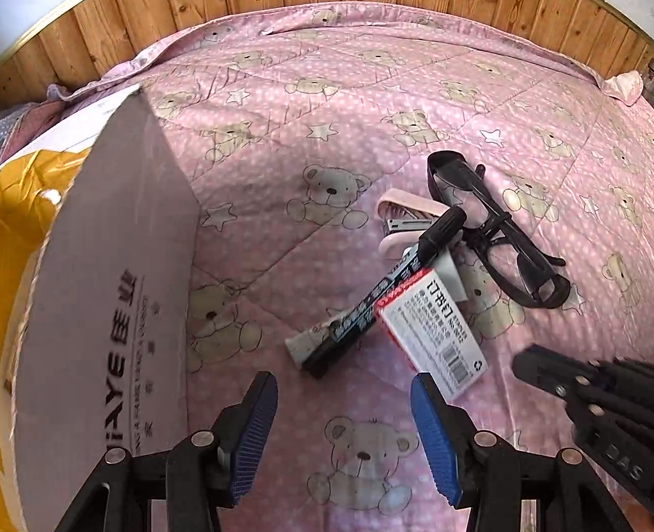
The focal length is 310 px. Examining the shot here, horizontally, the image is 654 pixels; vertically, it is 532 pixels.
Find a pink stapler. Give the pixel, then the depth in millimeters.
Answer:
(408, 223), 198 millimeters

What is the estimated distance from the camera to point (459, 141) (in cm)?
26.6

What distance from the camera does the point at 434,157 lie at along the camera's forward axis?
0.222 meters

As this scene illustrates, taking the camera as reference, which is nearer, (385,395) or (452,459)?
(452,459)

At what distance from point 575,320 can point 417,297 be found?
5.75 inches

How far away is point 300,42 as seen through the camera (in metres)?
0.378

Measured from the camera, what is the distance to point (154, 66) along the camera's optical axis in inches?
14.95

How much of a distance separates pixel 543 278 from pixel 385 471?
0.159 m

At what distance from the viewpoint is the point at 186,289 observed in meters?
0.195

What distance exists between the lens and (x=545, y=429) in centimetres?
14.3

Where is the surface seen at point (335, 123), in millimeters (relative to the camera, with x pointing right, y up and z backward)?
(6, 138, -278)

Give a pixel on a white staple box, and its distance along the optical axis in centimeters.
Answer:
[431, 332], 15.1 centimeters

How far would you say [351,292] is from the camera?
19.6cm

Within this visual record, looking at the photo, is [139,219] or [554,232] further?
[554,232]

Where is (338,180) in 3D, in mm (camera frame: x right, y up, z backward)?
(8, 68, -241)

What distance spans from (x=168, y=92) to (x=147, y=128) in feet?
0.862

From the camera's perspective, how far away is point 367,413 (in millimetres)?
160

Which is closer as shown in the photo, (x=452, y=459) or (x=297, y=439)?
(x=452, y=459)

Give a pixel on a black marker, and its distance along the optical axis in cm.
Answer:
(384,288), 16.7 cm

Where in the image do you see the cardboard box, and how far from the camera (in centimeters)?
(107, 284), 10.8 centimeters

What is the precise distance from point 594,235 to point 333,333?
0.872 feet
